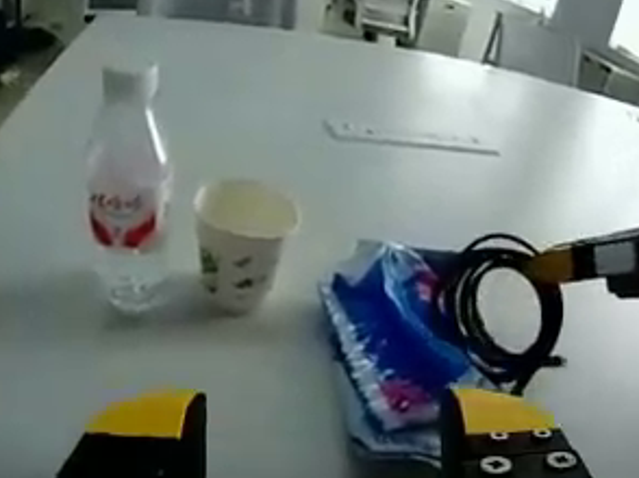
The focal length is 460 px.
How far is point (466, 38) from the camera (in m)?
3.895
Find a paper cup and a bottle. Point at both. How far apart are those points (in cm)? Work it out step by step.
Paper cup: pixel (240, 203), depth ≈ 33.3 cm
Bottle: pixel (129, 164), depth ≈ 24.7 cm
Difference across the image ≈ 5.5 cm
Depth difference = 33.3 - 24.7 = 8.6 cm
Total distance = sqrt(difference across the image^2 + depth difference^2) = sqrt(5.5^2 + 8.6^2) = 10.2 cm
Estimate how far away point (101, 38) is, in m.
0.824
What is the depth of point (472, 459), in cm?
7.8
